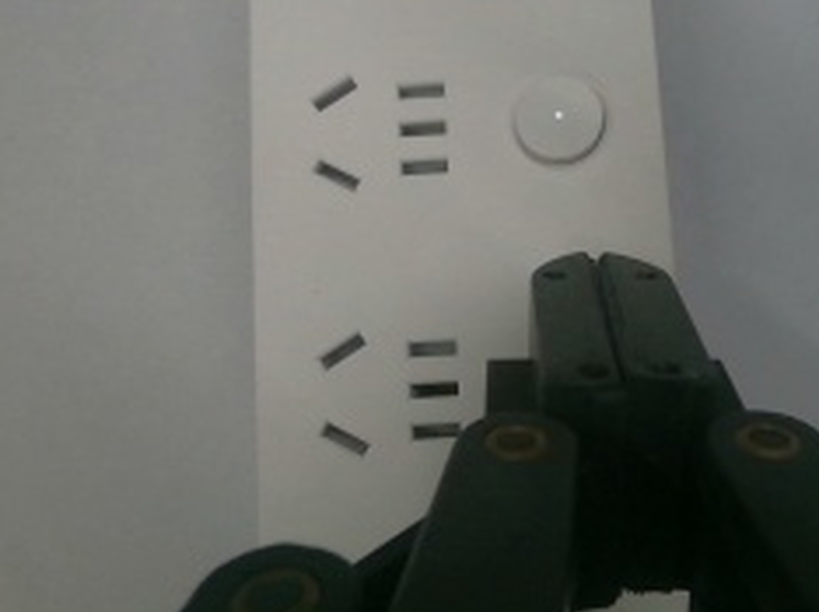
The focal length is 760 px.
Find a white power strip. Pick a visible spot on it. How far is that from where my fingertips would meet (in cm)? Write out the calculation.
Where the fingertips would meet: at (570, 313), depth ≈ 11.2 cm
White power strip: at (463, 148), depth ≈ 12.1 cm
Forward = object depth - fingertip depth = 12.1 - 11.2 = 0.9 cm
Right of the fingertips ≈ -1.6 cm
Down from the fingertips ≈ -2.6 cm
Distance = √(forward² + right² + down²) = √(0.9² + (-1.6)² + (-2.6)²) = 3.2 cm
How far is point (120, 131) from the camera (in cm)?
15.6
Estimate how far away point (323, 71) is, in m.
0.123
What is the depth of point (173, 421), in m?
0.149
